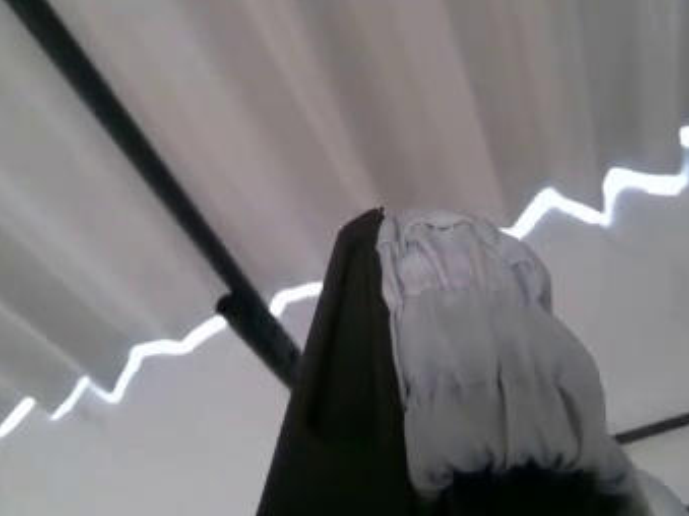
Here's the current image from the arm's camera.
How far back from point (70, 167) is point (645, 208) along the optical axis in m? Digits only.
0.21
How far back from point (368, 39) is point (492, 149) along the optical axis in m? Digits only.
0.21
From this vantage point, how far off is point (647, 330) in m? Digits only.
1.28
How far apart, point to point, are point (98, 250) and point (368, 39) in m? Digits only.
0.71
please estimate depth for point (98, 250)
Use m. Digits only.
1.39
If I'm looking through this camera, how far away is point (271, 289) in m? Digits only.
1.58
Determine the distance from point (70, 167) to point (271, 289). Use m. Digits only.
0.55
